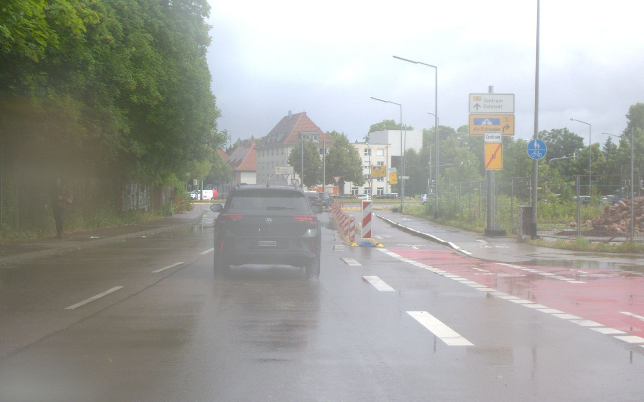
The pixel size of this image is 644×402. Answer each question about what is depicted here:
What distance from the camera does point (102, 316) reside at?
12.9m

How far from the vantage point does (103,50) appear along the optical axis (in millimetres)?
33057

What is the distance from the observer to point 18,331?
11821 mm

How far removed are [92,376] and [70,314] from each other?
4632mm

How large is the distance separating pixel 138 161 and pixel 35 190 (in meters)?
11.5

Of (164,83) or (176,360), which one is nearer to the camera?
(176,360)

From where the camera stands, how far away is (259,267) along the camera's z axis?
18082 millimetres

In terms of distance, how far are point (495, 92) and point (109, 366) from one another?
104 feet

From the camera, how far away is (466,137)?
40.1 m

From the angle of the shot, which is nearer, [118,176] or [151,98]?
[151,98]

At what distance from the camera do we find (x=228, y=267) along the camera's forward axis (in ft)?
58.9

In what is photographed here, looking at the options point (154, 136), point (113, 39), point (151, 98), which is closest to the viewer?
point (113, 39)

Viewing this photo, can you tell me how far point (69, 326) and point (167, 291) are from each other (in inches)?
151

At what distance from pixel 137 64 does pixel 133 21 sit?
5.29 m

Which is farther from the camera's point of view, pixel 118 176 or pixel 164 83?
pixel 118 176

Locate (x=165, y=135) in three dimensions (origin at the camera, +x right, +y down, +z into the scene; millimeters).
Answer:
(-6536, -2569, 48547)

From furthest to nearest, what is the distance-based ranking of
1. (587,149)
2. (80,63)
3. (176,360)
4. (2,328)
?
(587,149) > (80,63) > (2,328) > (176,360)

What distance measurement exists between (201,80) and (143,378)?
129 feet

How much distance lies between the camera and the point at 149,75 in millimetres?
40979

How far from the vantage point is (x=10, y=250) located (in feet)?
83.6

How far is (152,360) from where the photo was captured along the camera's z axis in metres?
9.81

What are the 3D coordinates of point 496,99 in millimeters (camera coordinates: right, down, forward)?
(6133, -3348, 39916)

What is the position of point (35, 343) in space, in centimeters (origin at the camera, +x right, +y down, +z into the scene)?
(-273, 139, 1099)
